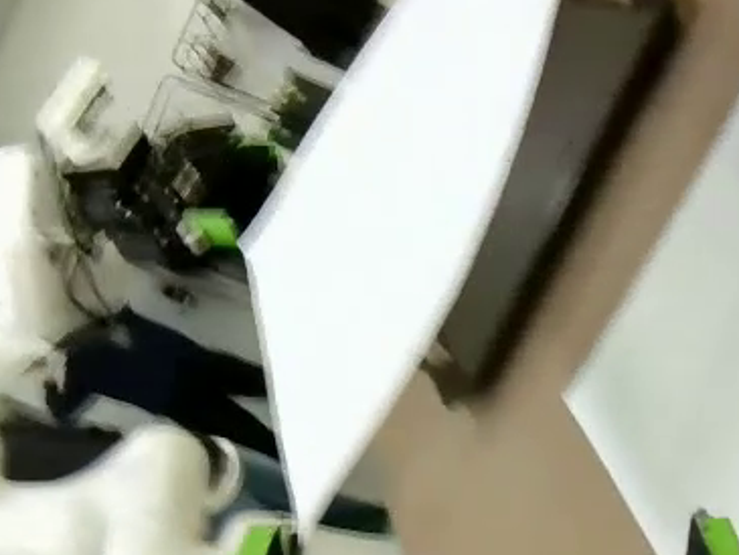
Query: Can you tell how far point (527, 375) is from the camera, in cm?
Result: 55.1 cm
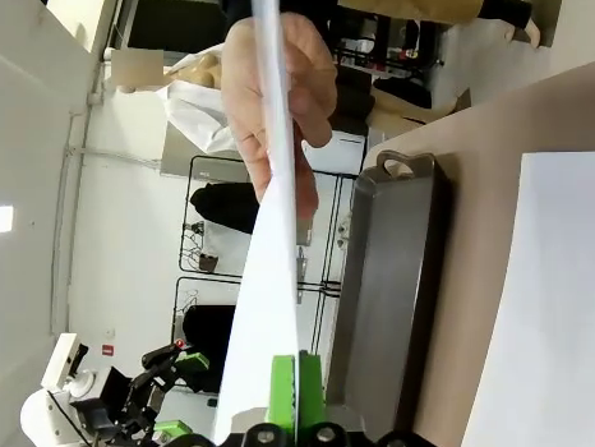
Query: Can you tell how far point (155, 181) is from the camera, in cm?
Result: 431.7 cm
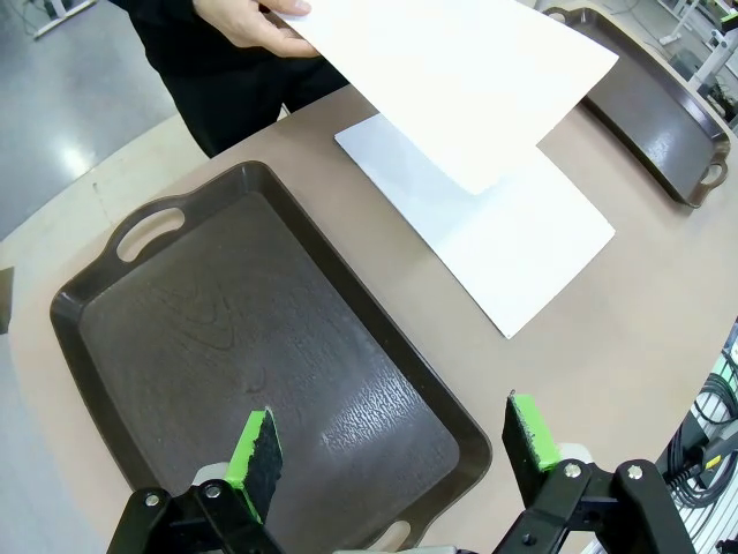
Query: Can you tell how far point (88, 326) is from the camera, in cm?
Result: 35.3 cm
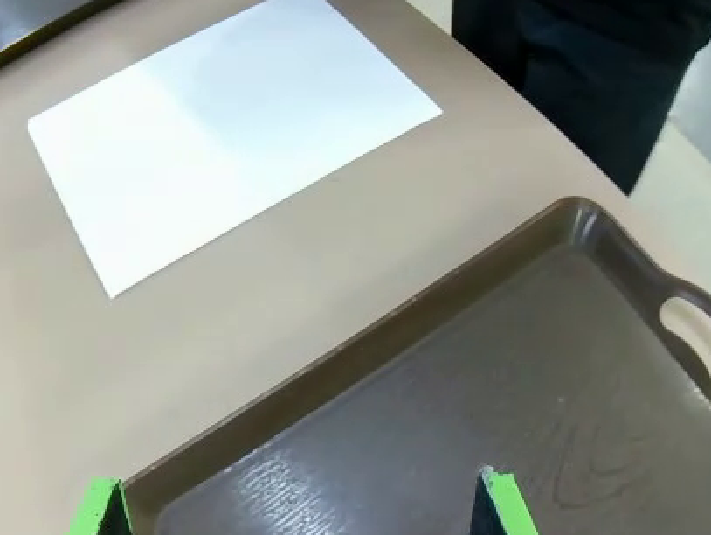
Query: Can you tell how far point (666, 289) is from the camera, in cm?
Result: 40.4 cm
